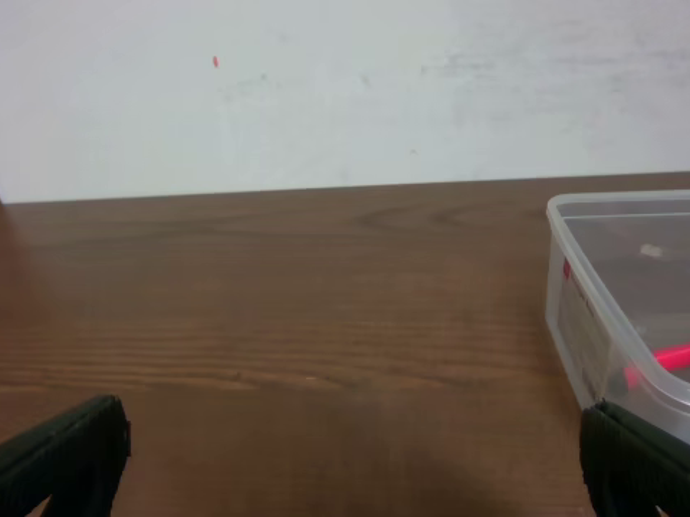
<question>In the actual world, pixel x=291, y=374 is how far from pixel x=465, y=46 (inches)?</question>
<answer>Straight line: 16.2 in.</answer>
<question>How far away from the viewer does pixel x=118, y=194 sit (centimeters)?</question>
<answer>65.5 cm or so.</answer>
